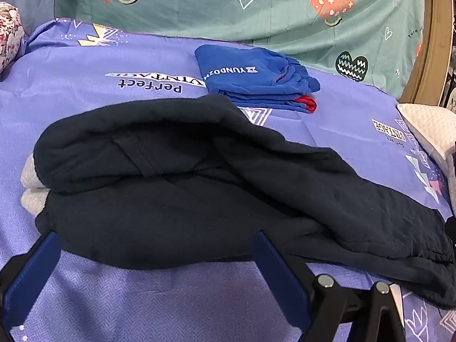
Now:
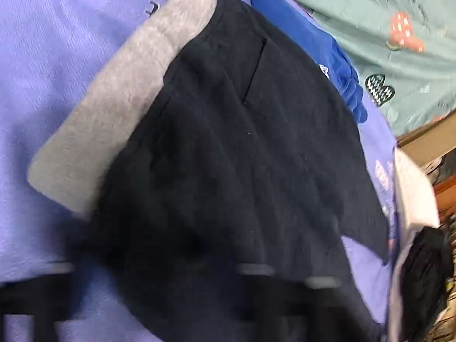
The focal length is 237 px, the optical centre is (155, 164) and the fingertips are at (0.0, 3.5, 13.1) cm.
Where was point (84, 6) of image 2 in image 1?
[86, 92]
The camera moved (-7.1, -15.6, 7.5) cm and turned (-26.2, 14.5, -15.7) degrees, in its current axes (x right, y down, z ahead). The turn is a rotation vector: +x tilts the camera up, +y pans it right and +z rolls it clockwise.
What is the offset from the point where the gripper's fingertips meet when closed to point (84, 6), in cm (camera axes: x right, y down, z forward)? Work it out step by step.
Same point in image 1: (86, 92)
Lens distortion: too large to triangulate
Estimated depth ≈ 15.0 cm
Right of the camera ≈ -5.6 cm
Down from the camera ≈ -12.5 cm
Offset = (right, down, depth) − fingertips = (-5.6, -12.5, 15.0) − (0.0, 3.5, 13.1) = (-5.6, -16.0, 1.9) cm
Would closing now pinch that exact spot? no
